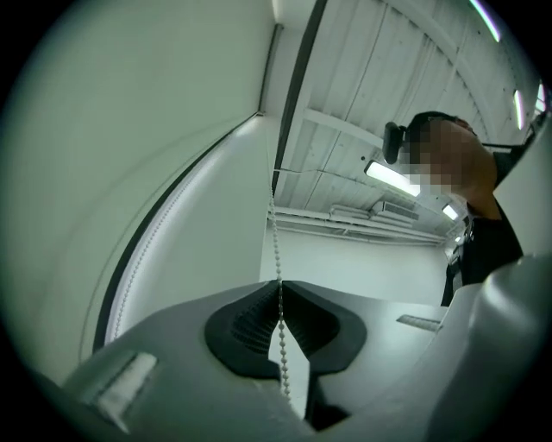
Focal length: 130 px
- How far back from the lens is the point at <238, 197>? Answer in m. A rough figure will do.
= 0.3
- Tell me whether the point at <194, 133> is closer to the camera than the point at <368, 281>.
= Yep.
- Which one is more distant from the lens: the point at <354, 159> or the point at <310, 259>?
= point at <310, 259>
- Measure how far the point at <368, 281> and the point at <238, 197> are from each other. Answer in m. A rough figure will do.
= 2.3
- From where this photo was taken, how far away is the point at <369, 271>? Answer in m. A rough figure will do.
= 1.8
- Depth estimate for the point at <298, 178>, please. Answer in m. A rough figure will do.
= 1.7
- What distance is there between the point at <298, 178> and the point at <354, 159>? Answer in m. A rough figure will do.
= 0.7
